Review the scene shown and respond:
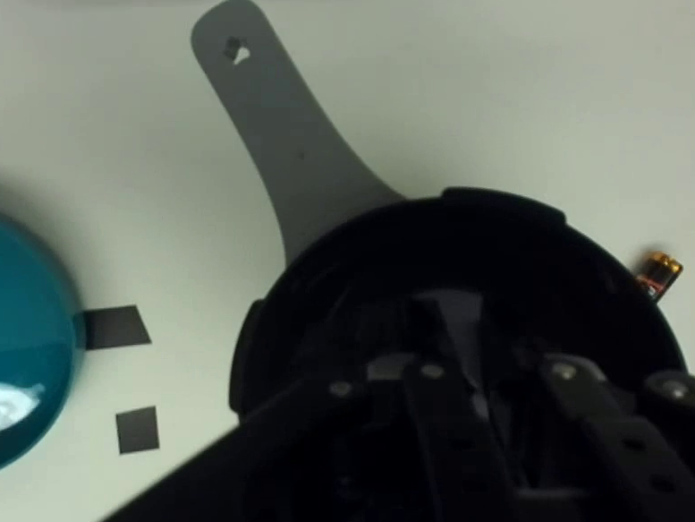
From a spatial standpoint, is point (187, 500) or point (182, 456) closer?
point (187, 500)

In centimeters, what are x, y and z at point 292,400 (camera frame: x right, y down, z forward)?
(-1.0, 2.5, 11.7)

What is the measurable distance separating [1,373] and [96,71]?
135 mm

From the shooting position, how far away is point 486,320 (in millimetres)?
160

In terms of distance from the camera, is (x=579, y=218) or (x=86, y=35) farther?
(x=579, y=218)

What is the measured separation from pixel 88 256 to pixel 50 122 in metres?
0.057

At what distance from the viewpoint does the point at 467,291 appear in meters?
0.183

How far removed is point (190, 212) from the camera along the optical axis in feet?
0.916

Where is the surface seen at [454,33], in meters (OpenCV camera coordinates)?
(0.045, -0.096, 0.278)

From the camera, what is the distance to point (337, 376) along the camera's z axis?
0.401 ft

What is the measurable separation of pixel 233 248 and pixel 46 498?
142 millimetres

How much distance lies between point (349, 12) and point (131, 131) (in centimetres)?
10.2

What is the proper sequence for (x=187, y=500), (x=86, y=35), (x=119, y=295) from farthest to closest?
(x=119, y=295) > (x=86, y=35) > (x=187, y=500)

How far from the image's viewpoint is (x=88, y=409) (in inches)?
11.40

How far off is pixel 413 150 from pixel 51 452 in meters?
0.209

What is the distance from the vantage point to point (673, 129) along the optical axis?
29.6 centimetres

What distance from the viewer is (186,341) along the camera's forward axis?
28.9cm

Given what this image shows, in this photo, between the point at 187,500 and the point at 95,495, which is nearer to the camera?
the point at 187,500

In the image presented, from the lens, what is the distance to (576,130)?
291 millimetres

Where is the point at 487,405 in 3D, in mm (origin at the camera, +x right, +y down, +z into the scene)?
(32, 33, 149)

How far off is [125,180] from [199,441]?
122mm

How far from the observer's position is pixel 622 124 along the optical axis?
0.293 metres

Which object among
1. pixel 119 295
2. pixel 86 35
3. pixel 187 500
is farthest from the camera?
pixel 119 295
